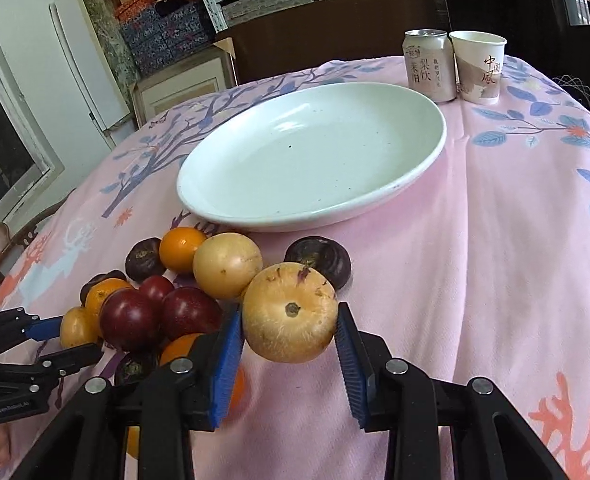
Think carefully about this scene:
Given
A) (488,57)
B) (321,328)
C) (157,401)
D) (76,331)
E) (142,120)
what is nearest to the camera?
(157,401)

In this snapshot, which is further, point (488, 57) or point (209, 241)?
point (488, 57)

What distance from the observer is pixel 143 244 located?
0.230 meters

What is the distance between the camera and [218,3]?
3.061 feet

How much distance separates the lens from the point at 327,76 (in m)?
0.457

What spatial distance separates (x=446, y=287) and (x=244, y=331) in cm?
11.2

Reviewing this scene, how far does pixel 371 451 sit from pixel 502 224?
0.158 m

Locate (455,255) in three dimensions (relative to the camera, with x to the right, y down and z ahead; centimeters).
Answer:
(9.9, 0.9, 16.2)

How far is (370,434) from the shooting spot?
0.110 meters

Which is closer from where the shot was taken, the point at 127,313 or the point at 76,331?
the point at 127,313

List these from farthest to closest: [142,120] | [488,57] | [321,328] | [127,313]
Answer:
[142,120]
[488,57]
[127,313]
[321,328]

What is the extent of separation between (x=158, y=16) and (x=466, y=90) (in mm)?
1503

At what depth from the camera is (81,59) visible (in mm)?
966

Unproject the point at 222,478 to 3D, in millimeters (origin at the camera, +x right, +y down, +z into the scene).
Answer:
(-36, 120, 109)

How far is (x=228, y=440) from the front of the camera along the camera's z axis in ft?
0.411

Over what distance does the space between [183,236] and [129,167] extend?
0.345 metres

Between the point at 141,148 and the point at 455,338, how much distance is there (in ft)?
1.916

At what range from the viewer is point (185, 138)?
0.432 metres

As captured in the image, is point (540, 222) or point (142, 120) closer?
point (540, 222)

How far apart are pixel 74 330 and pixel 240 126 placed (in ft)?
0.946

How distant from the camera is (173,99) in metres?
1.213

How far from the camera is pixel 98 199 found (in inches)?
15.75

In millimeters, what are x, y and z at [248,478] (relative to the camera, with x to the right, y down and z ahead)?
(-22, 116, 107)
